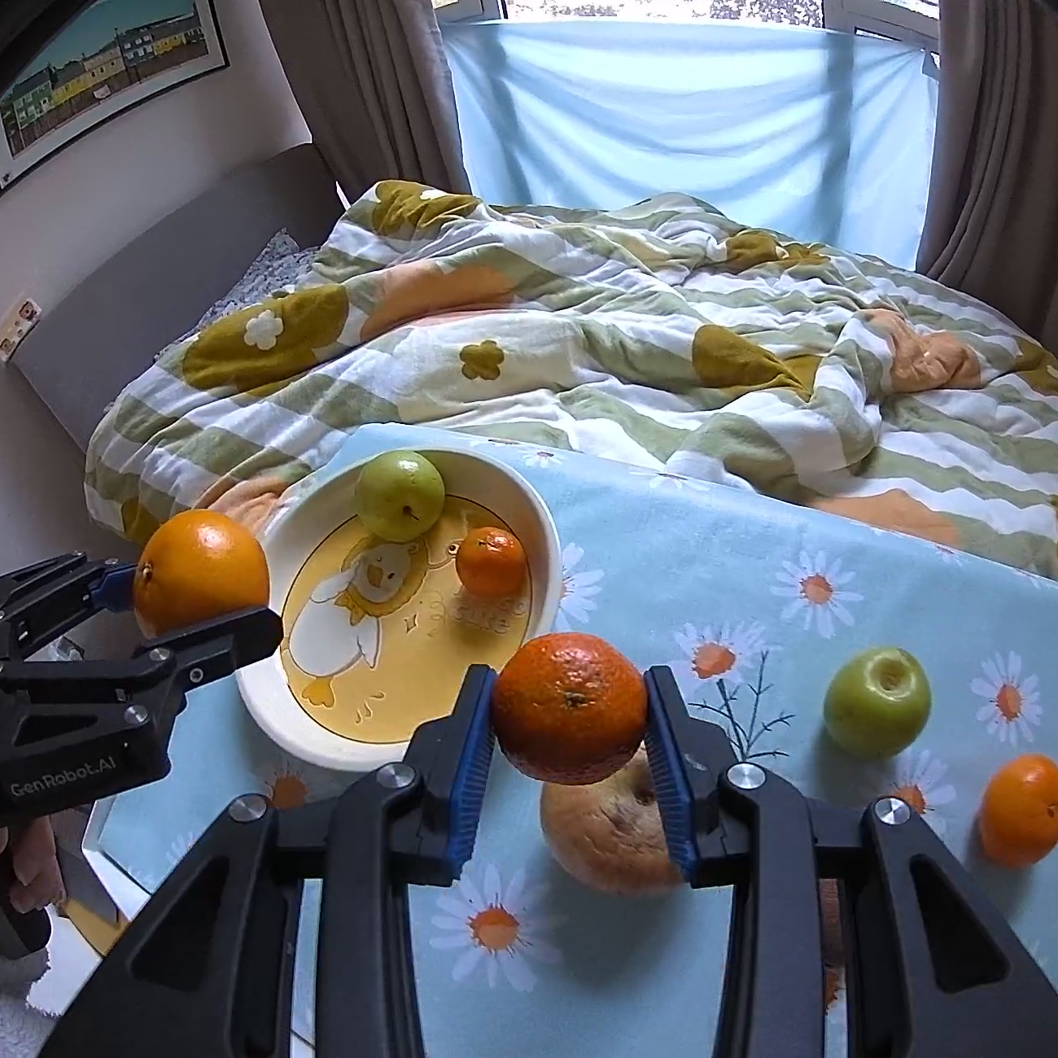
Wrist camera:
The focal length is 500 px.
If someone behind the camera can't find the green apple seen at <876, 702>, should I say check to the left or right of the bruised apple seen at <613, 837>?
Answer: right
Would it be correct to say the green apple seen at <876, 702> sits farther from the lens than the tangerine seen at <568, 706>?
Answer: yes
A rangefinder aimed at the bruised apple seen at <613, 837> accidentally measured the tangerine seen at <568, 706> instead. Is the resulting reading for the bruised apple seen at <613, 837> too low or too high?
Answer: too low
